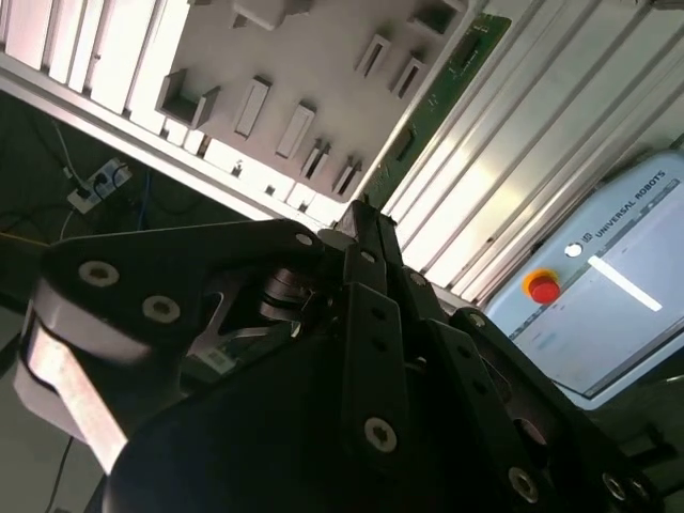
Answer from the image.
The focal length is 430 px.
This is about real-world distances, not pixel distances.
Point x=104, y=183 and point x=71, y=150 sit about 13.3 cm from each other.
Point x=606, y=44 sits 36.6 cm from the camera.
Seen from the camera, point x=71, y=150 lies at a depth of 130.2 cm.
